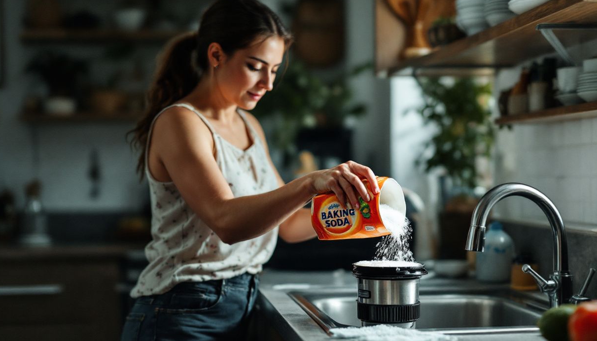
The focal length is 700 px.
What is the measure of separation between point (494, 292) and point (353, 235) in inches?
27.7

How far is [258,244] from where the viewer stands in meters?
1.70

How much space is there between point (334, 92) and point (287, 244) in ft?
3.44

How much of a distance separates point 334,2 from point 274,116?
702 millimetres

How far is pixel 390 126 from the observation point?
3.17 m

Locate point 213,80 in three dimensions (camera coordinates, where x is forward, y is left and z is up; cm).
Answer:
(168, 20, 21)

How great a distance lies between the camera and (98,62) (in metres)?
3.80

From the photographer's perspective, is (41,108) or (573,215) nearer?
(573,215)

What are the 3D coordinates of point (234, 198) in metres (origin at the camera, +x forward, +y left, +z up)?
(1.41, 0.13, -0.06)

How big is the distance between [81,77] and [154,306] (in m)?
2.49

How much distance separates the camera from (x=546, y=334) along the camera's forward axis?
1.14 meters

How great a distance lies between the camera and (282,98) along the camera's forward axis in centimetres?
330

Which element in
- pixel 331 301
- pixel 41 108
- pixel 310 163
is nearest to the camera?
pixel 331 301

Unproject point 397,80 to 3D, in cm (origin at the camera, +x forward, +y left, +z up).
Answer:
(313, -44, 40)

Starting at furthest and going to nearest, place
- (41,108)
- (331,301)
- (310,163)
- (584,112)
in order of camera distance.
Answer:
(41,108), (310,163), (331,301), (584,112)

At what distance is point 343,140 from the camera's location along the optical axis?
11.0 feet

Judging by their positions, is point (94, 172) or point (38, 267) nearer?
point (38, 267)

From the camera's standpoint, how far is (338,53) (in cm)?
366

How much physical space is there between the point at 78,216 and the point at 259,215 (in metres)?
2.68

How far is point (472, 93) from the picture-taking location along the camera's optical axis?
2.45m

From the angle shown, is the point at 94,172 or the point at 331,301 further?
the point at 94,172

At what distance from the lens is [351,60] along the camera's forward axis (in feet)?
11.6

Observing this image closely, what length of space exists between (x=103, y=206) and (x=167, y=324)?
7.86ft
